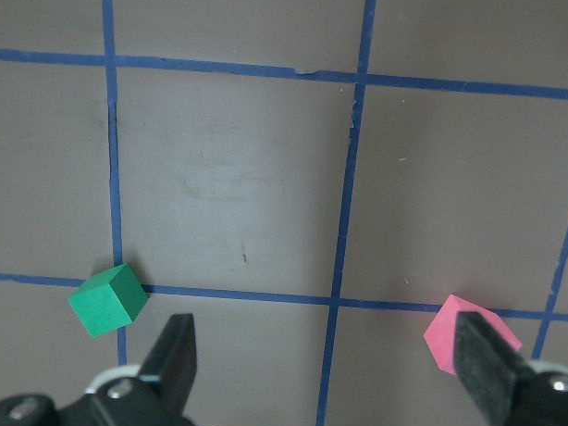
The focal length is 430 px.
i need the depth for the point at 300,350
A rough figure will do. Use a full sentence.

Seen from the camera, the point at 300,350 lies at a depth of 498 mm.

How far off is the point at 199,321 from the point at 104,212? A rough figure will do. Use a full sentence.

From the point at 104,212 to the point at 199,321 it is 158 mm.

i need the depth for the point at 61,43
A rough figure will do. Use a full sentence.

The range from the camera to the point at 61,43 is 409 mm.

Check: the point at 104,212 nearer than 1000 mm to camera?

Yes.

